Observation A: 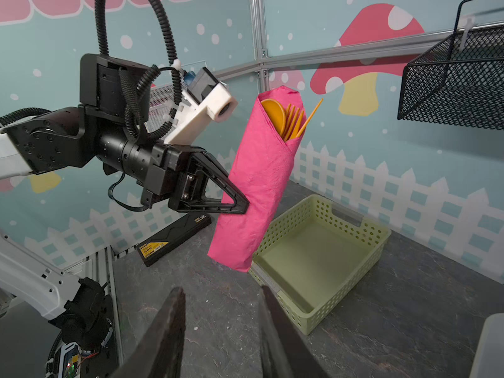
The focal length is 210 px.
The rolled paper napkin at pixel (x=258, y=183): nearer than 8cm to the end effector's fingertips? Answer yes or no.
No.
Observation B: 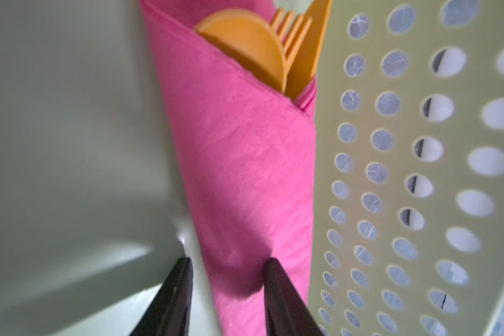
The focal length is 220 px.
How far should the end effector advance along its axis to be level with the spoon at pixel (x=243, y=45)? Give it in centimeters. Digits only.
1.3
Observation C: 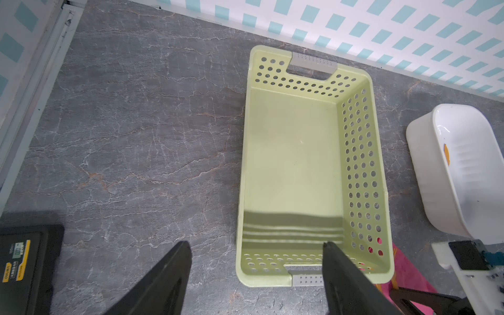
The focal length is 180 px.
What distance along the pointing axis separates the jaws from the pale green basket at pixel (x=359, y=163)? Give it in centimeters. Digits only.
19.5
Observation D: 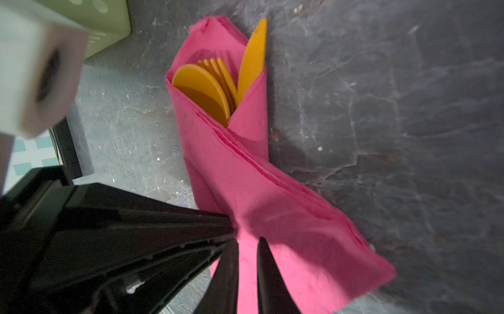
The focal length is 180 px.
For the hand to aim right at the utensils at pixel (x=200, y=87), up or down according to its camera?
up
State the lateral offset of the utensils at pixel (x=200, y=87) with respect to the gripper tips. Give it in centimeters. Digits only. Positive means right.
-2.5
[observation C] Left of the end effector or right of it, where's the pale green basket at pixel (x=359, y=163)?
right
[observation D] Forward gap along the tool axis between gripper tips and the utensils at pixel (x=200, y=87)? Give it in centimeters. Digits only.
4.1
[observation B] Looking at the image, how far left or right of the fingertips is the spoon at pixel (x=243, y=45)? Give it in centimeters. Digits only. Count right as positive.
0.6
